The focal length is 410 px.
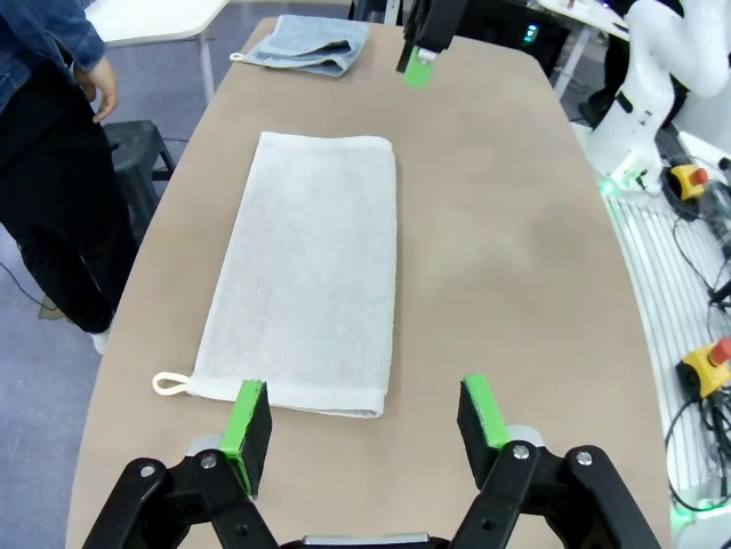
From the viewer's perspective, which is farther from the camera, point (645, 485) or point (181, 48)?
point (181, 48)

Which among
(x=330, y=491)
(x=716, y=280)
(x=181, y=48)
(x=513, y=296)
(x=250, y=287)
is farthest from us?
(x=181, y=48)

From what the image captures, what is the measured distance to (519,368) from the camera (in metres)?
0.388

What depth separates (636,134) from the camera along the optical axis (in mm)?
675

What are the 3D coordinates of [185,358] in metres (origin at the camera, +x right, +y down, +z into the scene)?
(-0.166, 0.071, 0.357)

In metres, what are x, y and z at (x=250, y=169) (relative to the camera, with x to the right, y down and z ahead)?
(-0.140, -0.139, 0.488)

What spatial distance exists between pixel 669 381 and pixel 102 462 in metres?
0.794

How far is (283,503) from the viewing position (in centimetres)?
30.1

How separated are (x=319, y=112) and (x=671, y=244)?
0.767 m

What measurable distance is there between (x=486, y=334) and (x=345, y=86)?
44.3cm

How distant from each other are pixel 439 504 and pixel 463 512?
0.91 inches

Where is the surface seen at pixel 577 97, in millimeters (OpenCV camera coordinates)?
(1517, -1312, 2471)

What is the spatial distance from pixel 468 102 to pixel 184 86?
200.5cm

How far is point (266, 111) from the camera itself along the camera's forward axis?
0.555 metres

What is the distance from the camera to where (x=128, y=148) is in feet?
3.763

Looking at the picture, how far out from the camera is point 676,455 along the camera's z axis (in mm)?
479

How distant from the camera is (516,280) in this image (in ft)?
1.459

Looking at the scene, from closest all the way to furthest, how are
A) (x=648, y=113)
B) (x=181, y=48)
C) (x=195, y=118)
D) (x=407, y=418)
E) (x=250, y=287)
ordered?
(x=407, y=418) < (x=250, y=287) < (x=648, y=113) < (x=195, y=118) < (x=181, y=48)

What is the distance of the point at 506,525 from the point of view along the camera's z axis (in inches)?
2.96

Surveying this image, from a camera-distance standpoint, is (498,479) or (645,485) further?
(645,485)

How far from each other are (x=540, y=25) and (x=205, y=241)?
272.1cm

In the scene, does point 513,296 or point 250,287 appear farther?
point 513,296

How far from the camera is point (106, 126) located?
1196 millimetres
